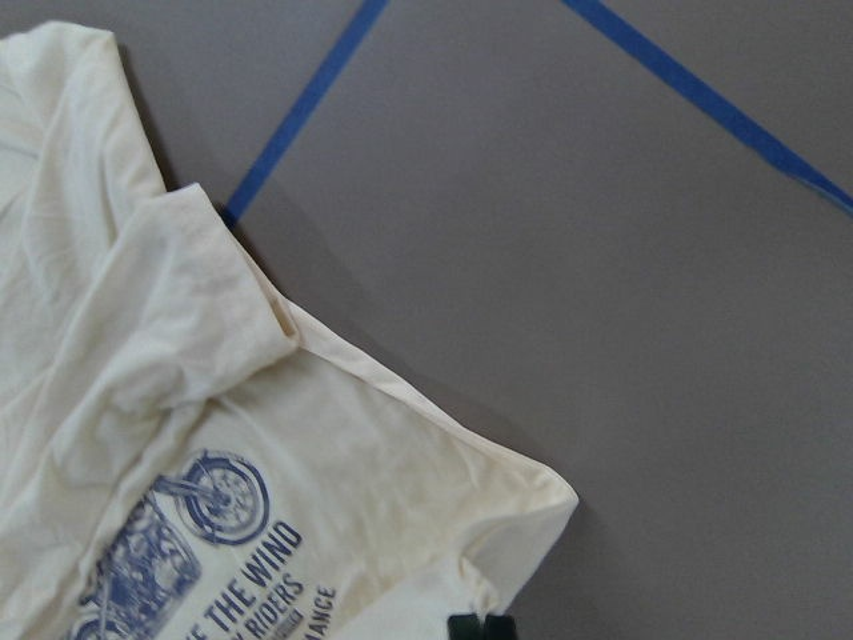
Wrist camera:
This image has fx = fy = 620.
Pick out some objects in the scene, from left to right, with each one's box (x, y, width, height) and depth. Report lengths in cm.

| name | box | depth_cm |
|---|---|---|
| blue tape strip | [223, 0, 165, 228] | 29.6 |
| blue tape strip | [562, 0, 291, 217] | 27.4 |

